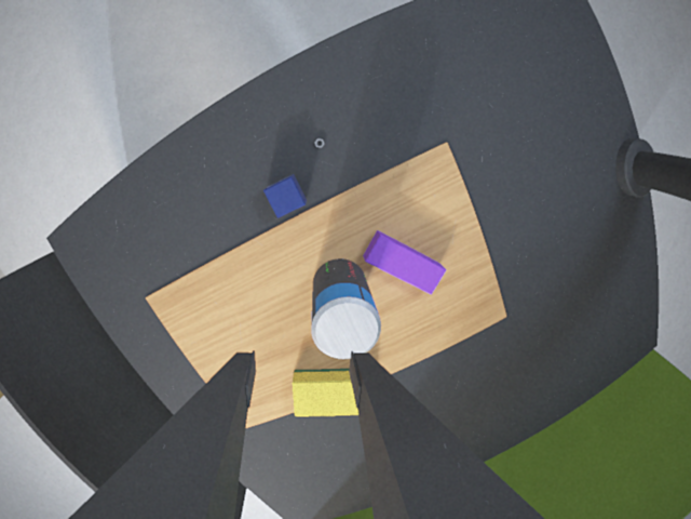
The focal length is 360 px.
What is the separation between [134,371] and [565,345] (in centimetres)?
84.4

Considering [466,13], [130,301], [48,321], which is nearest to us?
[466,13]

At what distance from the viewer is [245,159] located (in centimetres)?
38.8

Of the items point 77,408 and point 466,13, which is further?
point 77,408

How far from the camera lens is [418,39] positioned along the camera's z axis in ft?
1.18

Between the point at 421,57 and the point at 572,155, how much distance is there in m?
0.25

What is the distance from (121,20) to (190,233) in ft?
3.12

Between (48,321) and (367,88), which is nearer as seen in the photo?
(367,88)

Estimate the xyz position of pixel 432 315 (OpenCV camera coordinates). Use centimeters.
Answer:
(11.7, 7.4, 46.6)

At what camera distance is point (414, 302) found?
0.46 metres

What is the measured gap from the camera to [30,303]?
454 millimetres

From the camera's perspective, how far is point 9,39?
0.71 metres

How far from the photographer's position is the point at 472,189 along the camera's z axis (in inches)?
16.57

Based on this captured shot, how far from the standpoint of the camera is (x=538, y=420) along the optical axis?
56.4 cm

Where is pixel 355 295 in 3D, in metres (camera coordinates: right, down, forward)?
(0.010, 0.033, 0.325)

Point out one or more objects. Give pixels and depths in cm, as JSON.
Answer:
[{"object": "sponge", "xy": [323, 393], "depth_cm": 45.6}, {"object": "cube", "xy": [285, 196], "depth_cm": 37.2}, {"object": "can", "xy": [343, 309], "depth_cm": 31.8}, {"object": "block", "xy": [404, 262], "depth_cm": 41.3}]

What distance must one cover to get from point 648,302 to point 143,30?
1448 mm

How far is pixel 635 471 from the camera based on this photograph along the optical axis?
403mm
